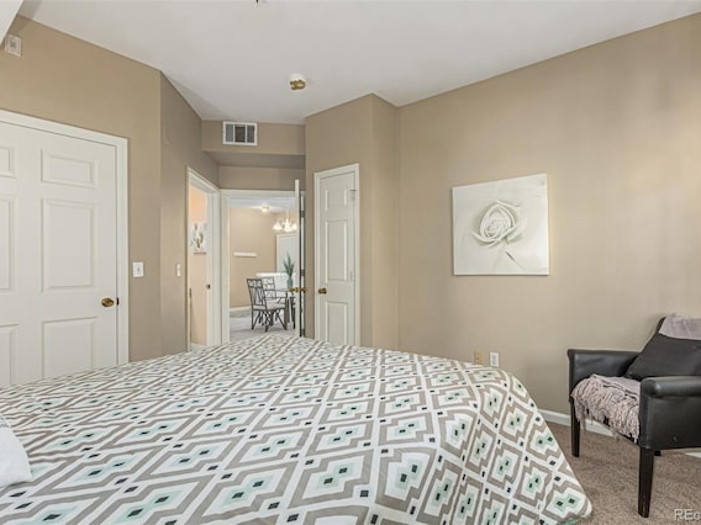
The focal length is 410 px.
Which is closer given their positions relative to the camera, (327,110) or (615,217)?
(615,217)

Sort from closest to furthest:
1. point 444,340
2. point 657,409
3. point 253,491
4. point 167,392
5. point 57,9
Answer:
point 253,491, point 167,392, point 657,409, point 57,9, point 444,340

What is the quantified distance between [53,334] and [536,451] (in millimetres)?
2799

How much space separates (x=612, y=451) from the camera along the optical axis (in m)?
2.44

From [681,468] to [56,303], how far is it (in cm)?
381

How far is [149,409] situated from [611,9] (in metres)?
3.10

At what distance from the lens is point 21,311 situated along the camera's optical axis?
250 centimetres

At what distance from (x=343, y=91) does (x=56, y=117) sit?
2083 mm

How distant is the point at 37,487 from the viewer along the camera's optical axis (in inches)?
32.2

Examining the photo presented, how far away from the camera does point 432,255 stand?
3.63 metres

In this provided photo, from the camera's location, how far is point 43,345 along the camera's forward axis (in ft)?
8.49

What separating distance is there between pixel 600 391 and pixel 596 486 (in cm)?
47

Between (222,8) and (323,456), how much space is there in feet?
8.16

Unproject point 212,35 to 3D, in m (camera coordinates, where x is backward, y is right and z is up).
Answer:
(-2.68, -0.89, 1.47)

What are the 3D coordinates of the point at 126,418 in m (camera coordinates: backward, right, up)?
(-1.18, -0.63, -0.44)

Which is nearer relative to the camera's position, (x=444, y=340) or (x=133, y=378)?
(x=133, y=378)

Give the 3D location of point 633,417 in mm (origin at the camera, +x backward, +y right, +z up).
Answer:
(-1886, 1318, -720)

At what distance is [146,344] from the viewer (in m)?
3.08

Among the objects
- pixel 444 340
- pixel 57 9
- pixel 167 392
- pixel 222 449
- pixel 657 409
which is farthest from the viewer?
pixel 444 340

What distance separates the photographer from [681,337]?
7.43 ft

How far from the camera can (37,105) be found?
2.56 meters

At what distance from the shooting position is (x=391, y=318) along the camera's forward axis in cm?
378

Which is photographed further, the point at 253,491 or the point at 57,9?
the point at 57,9
